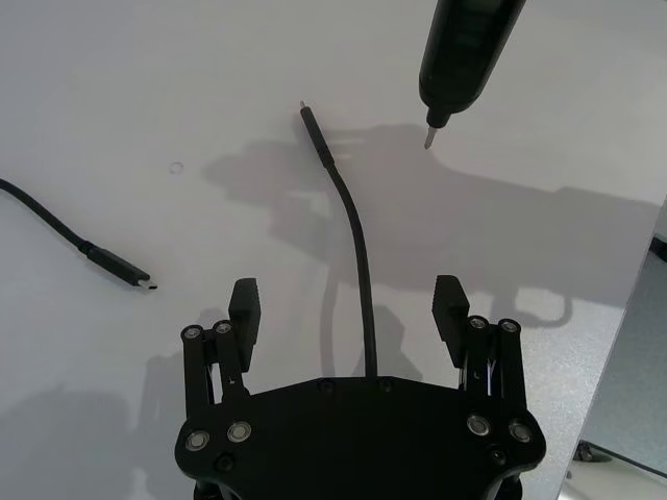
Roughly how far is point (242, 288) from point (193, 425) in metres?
0.071

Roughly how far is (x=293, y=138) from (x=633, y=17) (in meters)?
0.331

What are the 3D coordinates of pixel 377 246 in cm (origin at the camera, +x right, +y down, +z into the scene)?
(2.5, -0.3, 22.6)

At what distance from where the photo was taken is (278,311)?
0.665ft

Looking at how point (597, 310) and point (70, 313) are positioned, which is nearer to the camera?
point (70, 313)

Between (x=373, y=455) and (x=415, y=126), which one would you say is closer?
(x=373, y=455)

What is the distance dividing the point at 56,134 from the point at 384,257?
19.5 cm

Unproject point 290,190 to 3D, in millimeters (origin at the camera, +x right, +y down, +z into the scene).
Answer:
(-24, -35, 234)

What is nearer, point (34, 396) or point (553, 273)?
point (34, 396)

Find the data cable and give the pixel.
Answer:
(361, 244)

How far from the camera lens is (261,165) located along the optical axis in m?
0.238

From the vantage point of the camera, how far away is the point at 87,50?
26.0 cm

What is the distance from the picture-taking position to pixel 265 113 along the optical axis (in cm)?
25.6

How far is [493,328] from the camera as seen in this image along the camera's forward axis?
0.490ft

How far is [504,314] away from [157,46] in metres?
0.273

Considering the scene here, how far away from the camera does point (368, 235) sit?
0.229 metres

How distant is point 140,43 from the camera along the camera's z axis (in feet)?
0.879

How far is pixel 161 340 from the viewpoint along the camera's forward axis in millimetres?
190
